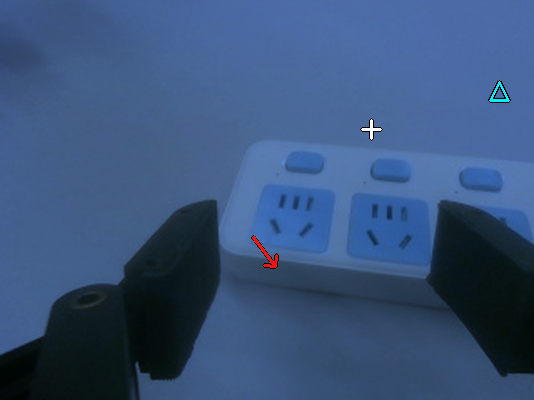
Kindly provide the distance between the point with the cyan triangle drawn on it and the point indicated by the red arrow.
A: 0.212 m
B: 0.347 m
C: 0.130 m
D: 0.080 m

A

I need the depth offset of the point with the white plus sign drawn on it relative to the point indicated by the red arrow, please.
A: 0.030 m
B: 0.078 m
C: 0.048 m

B

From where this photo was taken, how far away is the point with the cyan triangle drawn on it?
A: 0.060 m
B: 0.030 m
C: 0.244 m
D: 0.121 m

C

